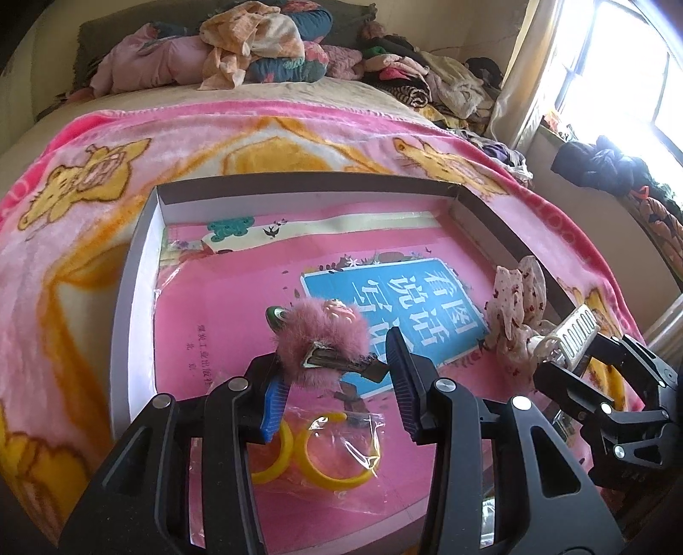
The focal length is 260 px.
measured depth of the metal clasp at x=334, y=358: 8.6 cm
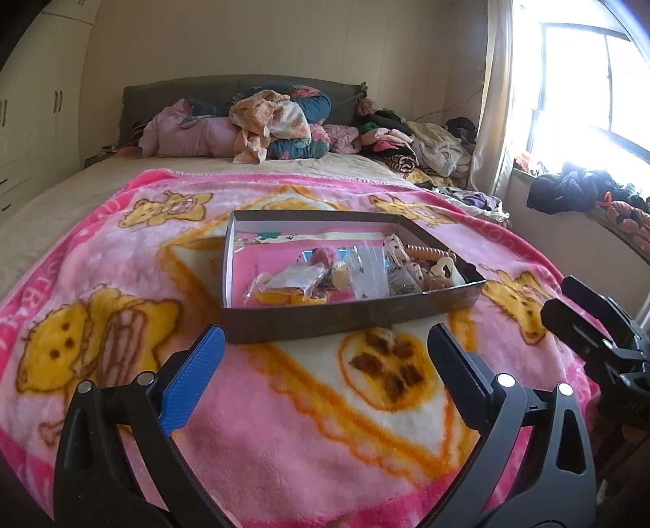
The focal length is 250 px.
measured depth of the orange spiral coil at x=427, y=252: 32.4 cm
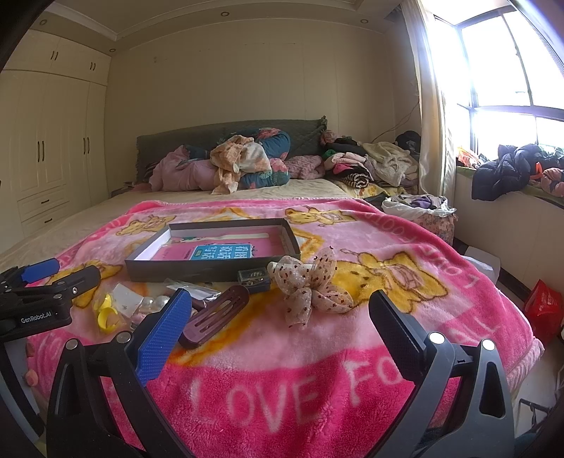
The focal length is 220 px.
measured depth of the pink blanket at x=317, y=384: 16.2 cm
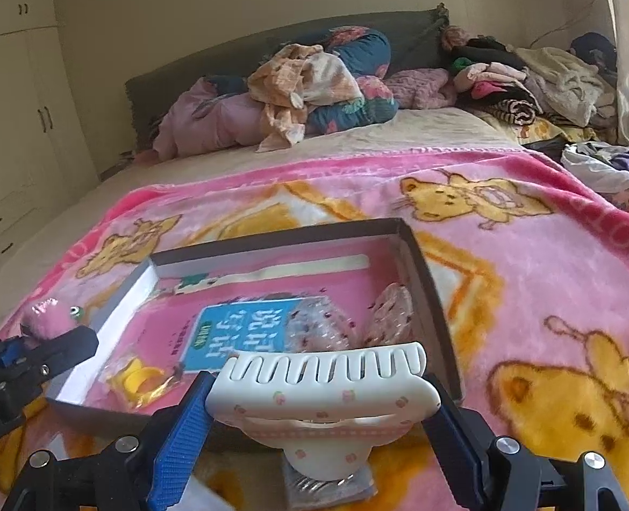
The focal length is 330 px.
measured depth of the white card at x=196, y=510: 12.6 cm
